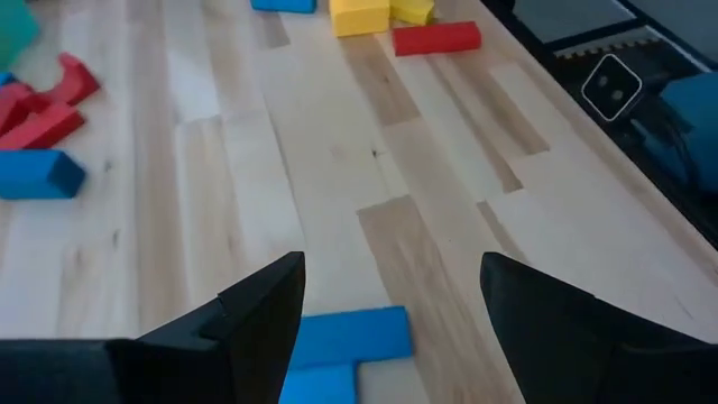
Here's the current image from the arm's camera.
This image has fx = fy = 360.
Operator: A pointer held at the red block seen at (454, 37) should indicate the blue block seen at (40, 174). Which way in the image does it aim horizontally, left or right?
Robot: left
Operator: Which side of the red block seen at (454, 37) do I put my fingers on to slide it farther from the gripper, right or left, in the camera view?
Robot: left
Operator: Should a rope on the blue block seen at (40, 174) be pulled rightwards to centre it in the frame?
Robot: yes
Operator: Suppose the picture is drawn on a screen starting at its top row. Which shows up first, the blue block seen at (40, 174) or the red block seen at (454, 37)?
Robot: the red block
